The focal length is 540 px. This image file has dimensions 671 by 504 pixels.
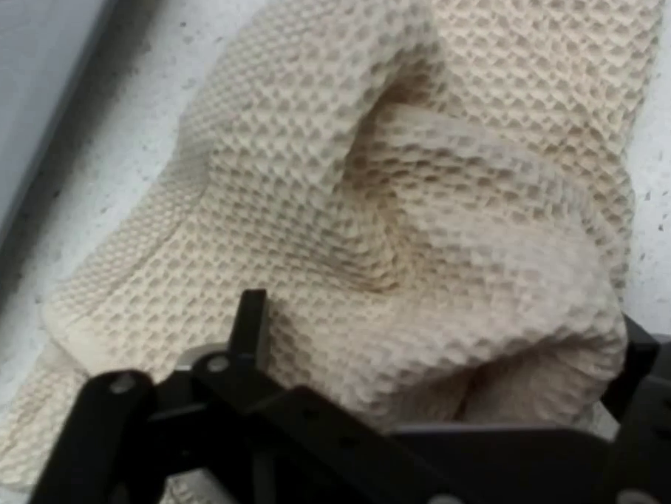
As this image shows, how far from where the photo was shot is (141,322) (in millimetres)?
153

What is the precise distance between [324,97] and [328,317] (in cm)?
5.8

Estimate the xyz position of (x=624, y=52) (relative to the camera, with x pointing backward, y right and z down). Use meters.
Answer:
(-0.158, 0.083, -0.057)

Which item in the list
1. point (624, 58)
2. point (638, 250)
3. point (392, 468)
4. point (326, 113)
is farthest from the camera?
point (638, 250)

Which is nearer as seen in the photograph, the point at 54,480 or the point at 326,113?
the point at 54,480

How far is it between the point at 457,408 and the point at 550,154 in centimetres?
7.6

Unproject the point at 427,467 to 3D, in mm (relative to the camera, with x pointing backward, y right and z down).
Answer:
(-77, 13, 30)

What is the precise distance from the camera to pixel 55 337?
0.155 meters

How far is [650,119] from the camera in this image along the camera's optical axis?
0.591 feet

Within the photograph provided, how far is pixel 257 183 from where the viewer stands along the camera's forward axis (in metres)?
0.137

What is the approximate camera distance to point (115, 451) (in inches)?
3.40

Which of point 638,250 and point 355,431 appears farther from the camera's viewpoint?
point 638,250

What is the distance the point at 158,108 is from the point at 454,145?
9.3cm

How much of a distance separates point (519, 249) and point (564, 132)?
0.047 metres

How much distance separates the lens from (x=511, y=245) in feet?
0.425

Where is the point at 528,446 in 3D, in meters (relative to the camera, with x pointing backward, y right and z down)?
(-0.091, 0.032, 0.032)

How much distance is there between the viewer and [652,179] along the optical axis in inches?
7.25

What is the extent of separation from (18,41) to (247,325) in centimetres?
11.2

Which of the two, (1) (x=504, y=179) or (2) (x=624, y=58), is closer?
(1) (x=504, y=179)

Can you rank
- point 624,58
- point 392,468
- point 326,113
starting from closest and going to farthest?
1. point 392,468
2. point 326,113
3. point 624,58

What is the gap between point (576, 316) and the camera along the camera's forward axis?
0.120 metres

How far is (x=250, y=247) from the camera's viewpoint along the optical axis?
0.150 meters

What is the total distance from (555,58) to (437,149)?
5.2cm
